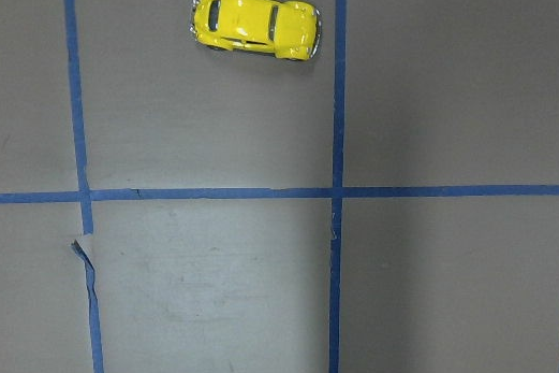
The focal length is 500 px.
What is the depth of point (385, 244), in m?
0.483
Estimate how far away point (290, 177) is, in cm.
46.8
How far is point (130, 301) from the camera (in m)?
0.490
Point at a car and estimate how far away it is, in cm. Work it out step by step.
Position in the image: (230, 22)
Edge pixels: (191, 16), (320, 33)
Size in pixels = √((320 - 191)² + (33 - 16)²) = 130 px
Actual size ≈ 11.2 cm
Distance from the camera = focal length × actual size / size in pixels = 500 × 11.2 / 130 = 43.1 cm
